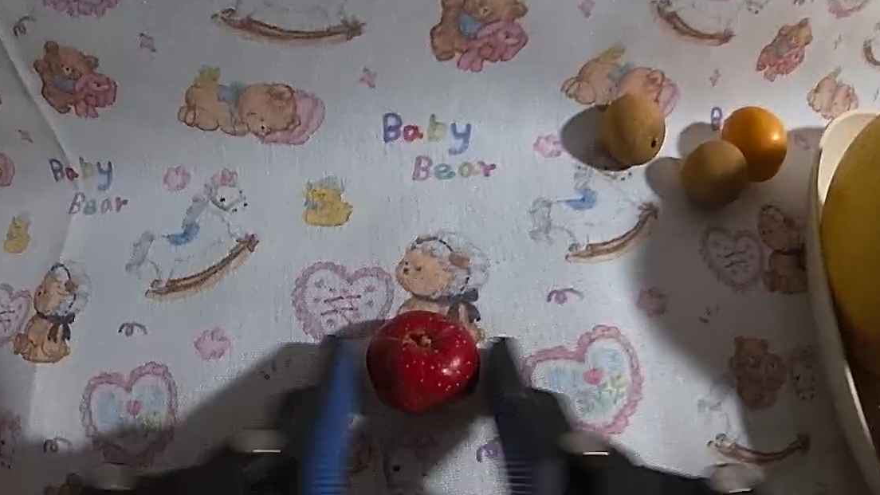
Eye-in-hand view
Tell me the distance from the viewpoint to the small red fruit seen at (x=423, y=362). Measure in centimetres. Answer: ~11.2 centimetres
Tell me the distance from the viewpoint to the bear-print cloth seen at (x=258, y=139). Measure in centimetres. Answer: ~16.0 centimetres
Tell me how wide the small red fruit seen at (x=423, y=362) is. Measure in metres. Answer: ~0.027 metres
